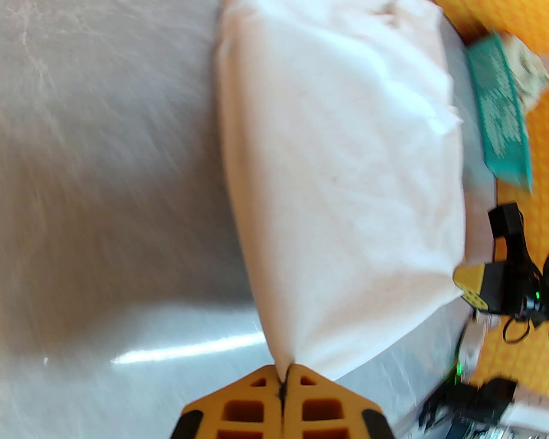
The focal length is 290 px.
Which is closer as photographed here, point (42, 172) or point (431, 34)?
point (42, 172)

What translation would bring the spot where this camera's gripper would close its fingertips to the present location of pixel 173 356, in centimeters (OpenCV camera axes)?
(-4.3, 1.6, 2.8)

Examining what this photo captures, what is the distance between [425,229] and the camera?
0.226 metres

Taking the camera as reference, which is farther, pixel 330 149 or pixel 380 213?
pixel 380 213

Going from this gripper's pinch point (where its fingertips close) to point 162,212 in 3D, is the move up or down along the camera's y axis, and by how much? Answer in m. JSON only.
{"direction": "up", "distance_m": 0.052}

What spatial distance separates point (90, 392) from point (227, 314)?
83mm

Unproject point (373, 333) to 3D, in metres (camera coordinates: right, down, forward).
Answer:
(0.068, 0.073, 0.180)

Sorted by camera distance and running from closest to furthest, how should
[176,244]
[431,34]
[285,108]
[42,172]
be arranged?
[42,172], [176,244], [285,108], [431,34]

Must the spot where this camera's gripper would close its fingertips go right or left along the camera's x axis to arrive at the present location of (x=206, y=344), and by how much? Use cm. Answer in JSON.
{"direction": "left", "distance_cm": 2.9}

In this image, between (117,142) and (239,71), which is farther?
(239,71)

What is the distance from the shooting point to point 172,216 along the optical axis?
11.8 centimetres

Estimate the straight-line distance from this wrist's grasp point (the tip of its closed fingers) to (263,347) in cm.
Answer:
6.4

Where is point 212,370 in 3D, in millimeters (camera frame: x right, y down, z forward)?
(-33, 74, 133)

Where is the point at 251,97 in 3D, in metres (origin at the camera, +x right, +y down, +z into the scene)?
(-0.011, -0.063, 0.129)

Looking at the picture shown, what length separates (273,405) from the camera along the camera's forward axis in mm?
63

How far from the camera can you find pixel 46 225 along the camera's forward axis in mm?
84

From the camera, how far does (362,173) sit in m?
0.176

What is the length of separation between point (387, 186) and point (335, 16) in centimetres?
13.5

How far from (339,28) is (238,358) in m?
0.225

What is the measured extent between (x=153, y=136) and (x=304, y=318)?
118 mm

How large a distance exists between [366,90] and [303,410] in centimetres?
19.5

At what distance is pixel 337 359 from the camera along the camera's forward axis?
161 mm

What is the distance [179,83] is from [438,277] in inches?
10.56

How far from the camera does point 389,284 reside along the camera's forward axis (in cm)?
19.3

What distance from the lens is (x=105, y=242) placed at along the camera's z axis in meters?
0.101

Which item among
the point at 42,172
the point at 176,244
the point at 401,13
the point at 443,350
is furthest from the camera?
the point at 443,350

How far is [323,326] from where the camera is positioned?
0.157 m
